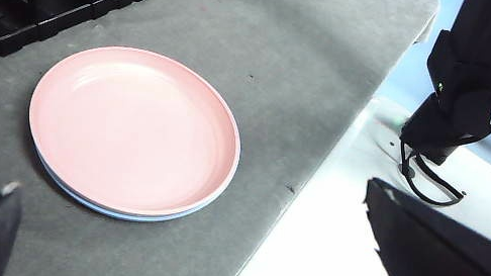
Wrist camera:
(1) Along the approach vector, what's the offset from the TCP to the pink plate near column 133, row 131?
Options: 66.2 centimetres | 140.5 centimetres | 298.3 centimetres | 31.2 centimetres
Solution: 31.2 centimetres
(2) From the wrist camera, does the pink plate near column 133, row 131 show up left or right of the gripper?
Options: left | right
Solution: left
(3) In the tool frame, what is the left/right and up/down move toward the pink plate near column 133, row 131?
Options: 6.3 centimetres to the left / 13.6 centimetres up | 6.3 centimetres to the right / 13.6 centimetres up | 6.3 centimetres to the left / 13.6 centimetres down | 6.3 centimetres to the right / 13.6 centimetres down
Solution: 6.3 centimetres to the left / 13.6 centimetres down
